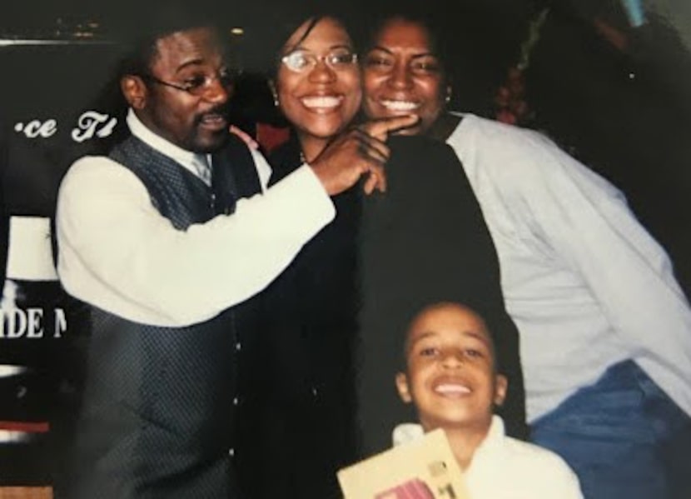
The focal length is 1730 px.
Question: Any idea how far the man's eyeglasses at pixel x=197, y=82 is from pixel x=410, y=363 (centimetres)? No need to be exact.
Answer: 54cm

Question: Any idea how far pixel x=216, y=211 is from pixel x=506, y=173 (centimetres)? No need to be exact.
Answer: 45cm

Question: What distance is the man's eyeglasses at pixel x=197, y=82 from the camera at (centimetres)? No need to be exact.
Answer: 264cm

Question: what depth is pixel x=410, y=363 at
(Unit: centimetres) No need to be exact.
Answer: 266cm

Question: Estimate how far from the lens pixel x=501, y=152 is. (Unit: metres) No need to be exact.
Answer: 2.69m

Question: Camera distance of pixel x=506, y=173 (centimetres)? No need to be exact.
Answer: 268cm

